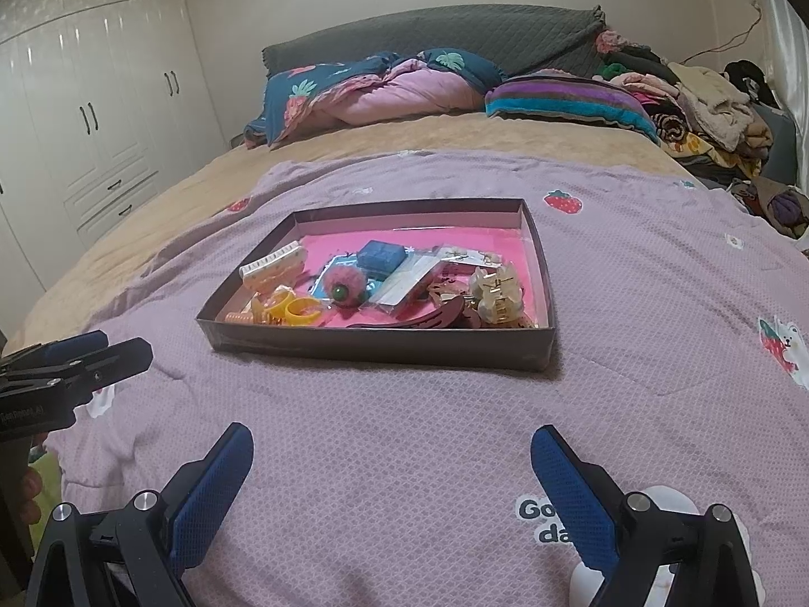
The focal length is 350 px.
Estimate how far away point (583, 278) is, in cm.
29.2
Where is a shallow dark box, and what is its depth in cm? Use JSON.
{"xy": [524, 350], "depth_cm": 22.2}
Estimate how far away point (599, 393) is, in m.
0.202
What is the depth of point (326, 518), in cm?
17.6
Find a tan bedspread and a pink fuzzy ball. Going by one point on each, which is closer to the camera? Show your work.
Tan bedspread: at (118, 258), depth ≈ 67.5 cm
Pink fuzzy ball: at (343, 281), depth ≈ 29.8 cm
Depths: 29.8 < 67.5
Closer to the camera: pink fuzzy ball
